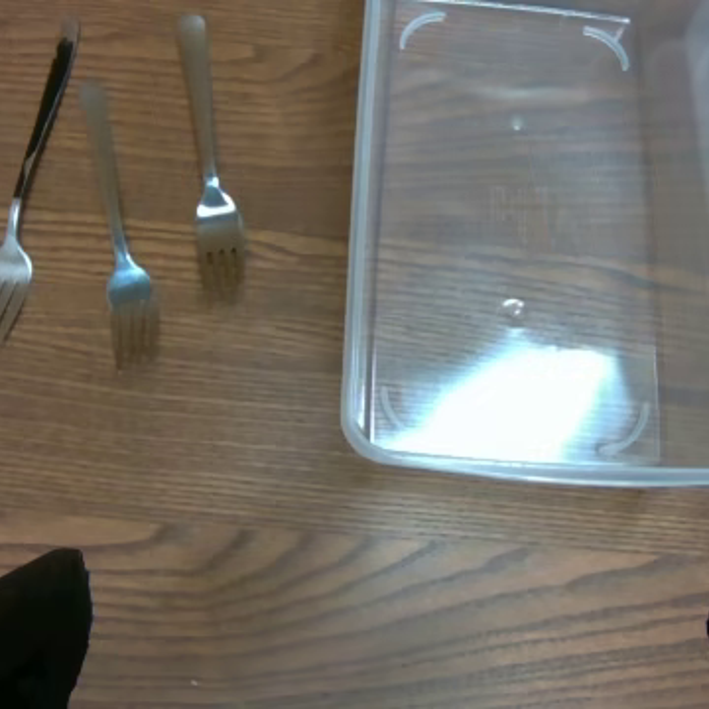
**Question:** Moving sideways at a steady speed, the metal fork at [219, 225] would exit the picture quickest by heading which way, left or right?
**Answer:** left

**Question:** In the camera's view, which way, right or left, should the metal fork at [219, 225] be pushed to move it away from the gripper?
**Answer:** left

